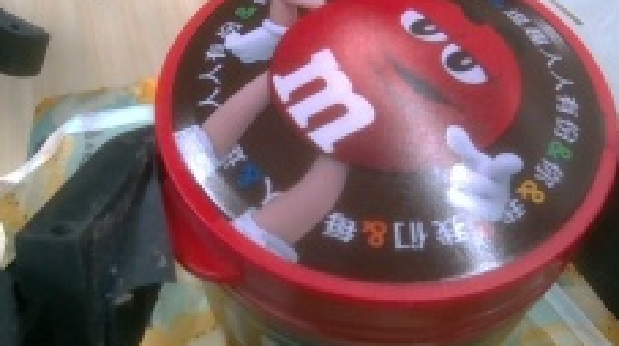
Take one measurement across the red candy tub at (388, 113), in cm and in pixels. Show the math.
True span ≈ 6.5 cm
Opposite edges: (189, 22), (527, 306)
Span in the image = √((527 - 189)² + (306 - 22)²) = 441 px
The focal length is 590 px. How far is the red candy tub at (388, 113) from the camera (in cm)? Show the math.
Depth = focal length × true span / span in the image = 590 × 6.5 / 441 = 8.7 cm
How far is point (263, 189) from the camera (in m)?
0.08
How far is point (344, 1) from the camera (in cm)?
9.6
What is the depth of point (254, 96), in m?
0.08
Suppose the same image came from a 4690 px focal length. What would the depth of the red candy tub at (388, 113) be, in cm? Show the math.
Depth = focal length × true span / span in the image = 4690 × 6.5 / 441 = 69.1 cm
